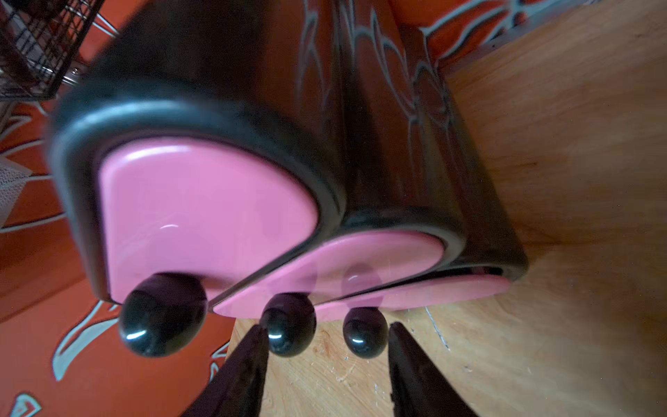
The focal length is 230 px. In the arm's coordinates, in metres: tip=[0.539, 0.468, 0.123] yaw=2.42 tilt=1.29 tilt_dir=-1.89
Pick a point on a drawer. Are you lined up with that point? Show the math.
Drawer: pixel (202, 209)
Where the gripper would land if lowered straight down: (455, 352)
Offset right in the picture ≈ 0.028 m (measured in the arm's xy plane; from this camera angle, the point appears left of the landing spot)
Offset up in the picture ≈ 0.019 m
Picture right, in the arm's axes = (cos(yaw), sin(yaw)) = (cos(2.42), sin(2.42)) = (-0.751, 0.661)
Picture up, in the arm's axes = (-sin(yaw), cos(yaw)) = (-0.661, -0.751)
Move = offset right × picture right + offset up × picture up = 0.028 × (-0.751, 0.661) + 0.019 × (-0.661, -0.751) = (-0.034, 0.004) m
Target = tip + move = (0.539, 0.468) + (-0.034, 0.004) = (0.505, 0.472) m
Distance to move = √((-0.034)² + 0.004²) = 0.034 m
Lined up (within 0.02 m)? 0.034 ≥ 0.02, so no
